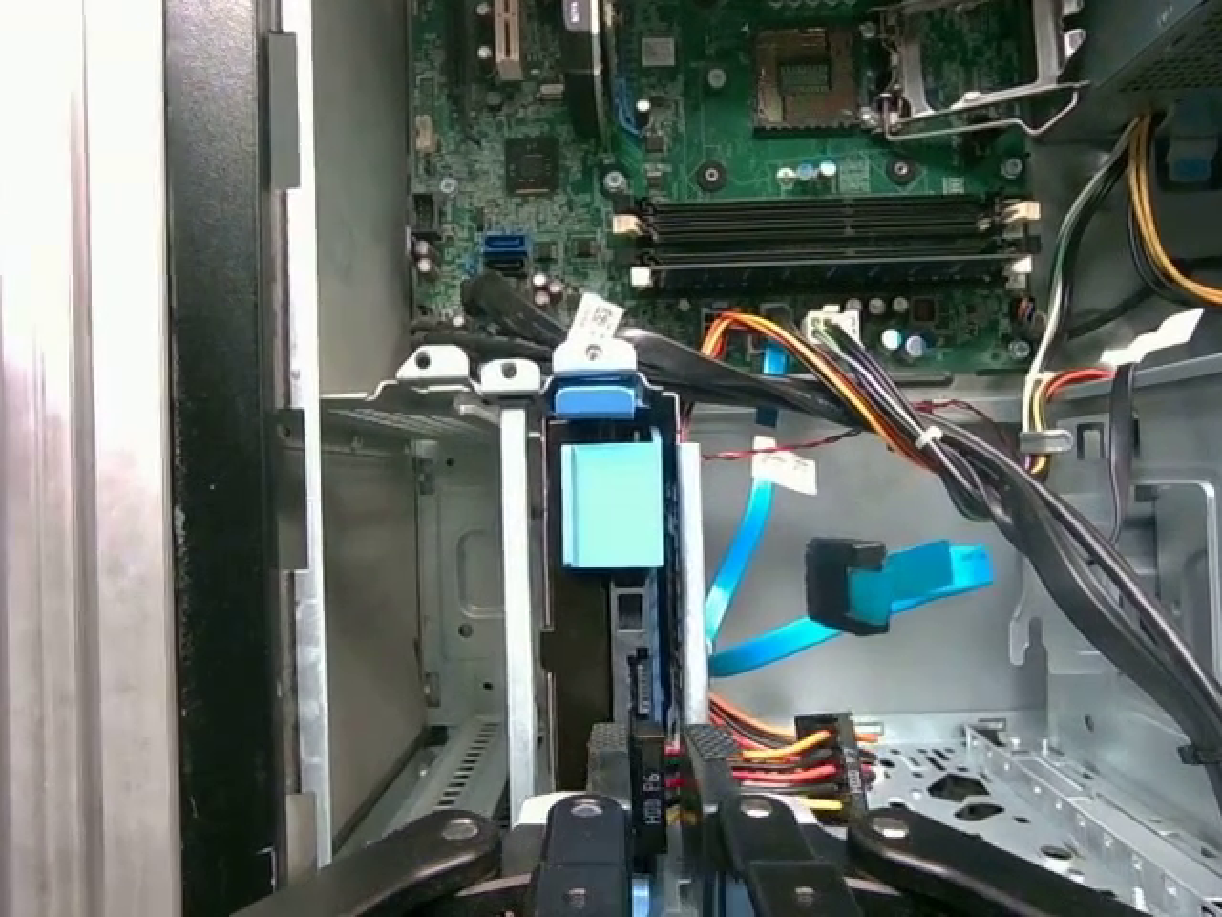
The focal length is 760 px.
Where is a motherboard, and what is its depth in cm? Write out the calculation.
Location: (684, 161)
Endpoints: (411, 186), (1026, 186)
Apparent size = 1026 - 411 = 615 px
Real size ~ 24.3 cm
Depth = focal length * real size / apparent size = 760 * 24.3 / 615 = 30.0 cm
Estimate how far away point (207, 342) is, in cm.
14.4
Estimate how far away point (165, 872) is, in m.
0.319
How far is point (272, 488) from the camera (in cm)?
14.5
